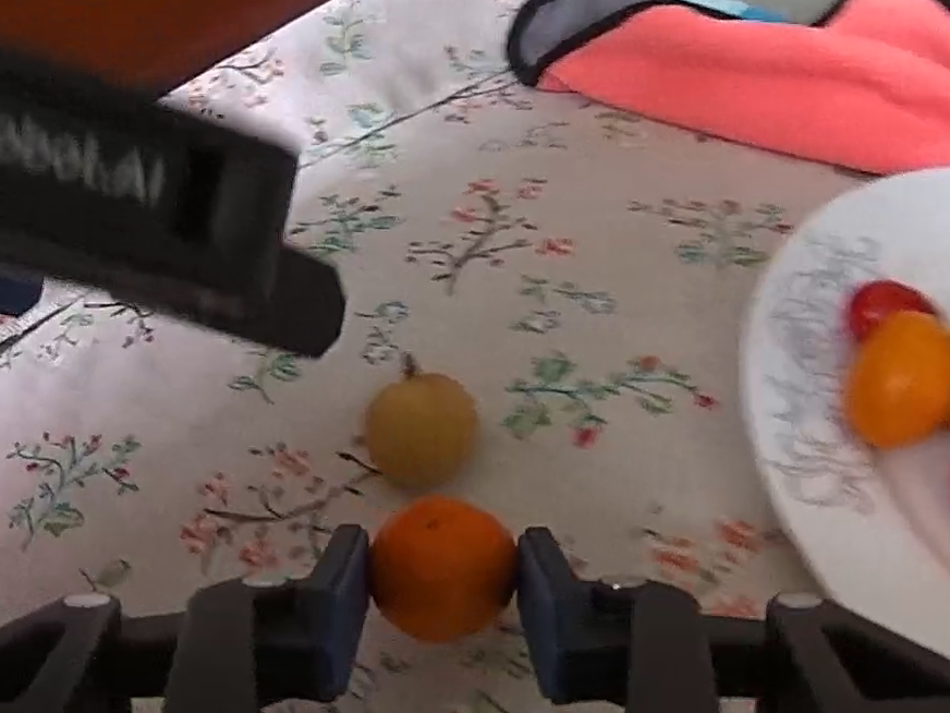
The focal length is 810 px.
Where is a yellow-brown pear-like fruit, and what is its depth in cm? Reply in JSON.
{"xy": [423, 434], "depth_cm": 19.1}
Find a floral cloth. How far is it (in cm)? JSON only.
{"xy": [561, 188], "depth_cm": 28.0}
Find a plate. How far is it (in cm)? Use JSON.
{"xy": [940, 232], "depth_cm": 22.1}
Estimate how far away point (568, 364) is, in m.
0.220
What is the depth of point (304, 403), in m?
0.229
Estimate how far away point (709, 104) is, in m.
0.287
